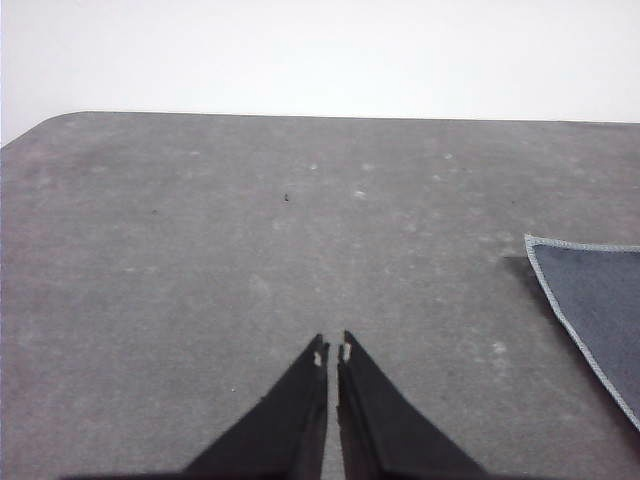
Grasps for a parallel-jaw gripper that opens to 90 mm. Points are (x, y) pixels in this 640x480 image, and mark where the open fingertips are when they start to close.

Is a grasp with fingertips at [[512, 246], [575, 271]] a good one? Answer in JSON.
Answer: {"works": true}

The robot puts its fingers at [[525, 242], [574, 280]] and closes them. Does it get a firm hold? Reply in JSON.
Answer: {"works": true}

